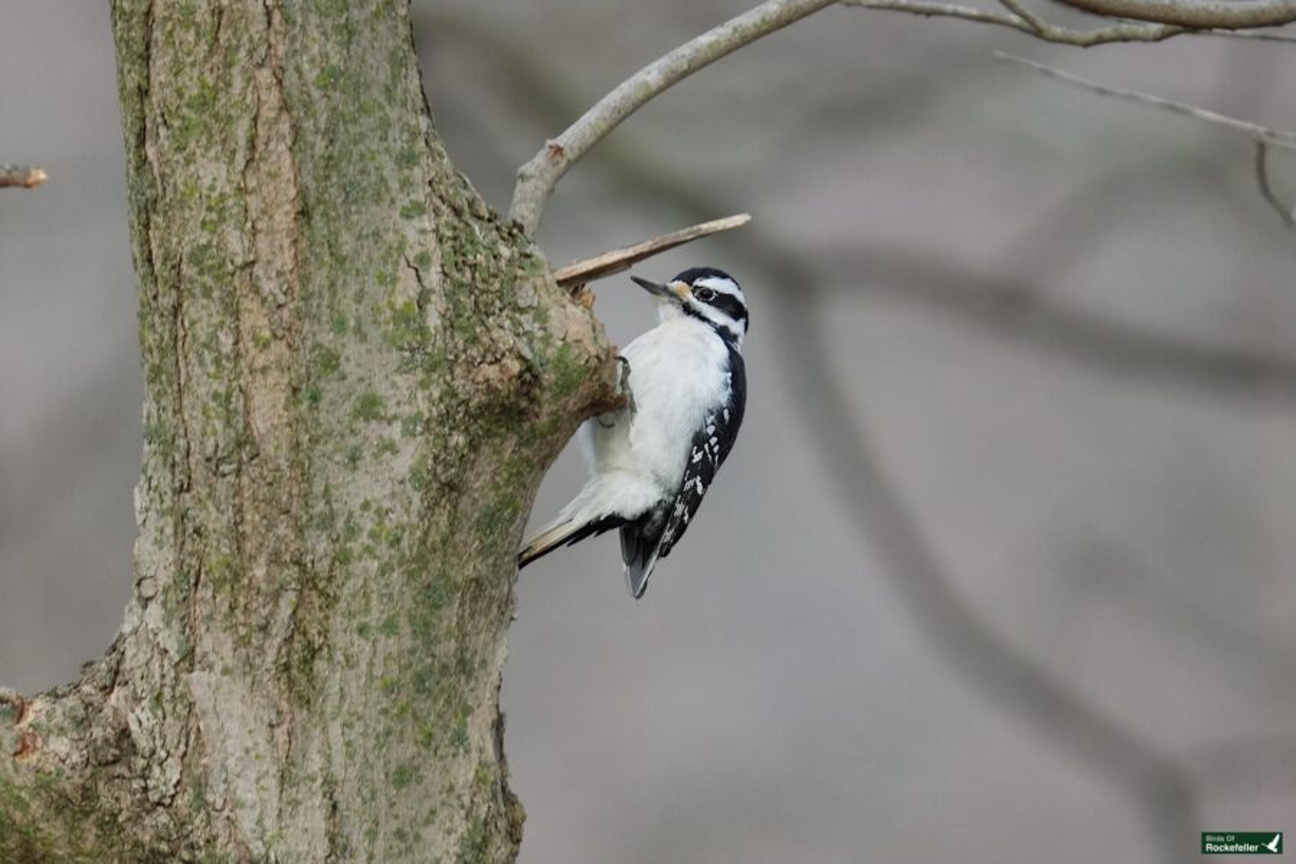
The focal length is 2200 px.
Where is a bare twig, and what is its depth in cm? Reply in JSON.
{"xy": [641, 251], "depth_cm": 94.8}
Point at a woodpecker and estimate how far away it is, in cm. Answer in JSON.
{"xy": [661, 425], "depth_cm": 119.2}
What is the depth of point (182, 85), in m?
0.856
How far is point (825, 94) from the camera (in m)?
1.666
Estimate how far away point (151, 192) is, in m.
0.865
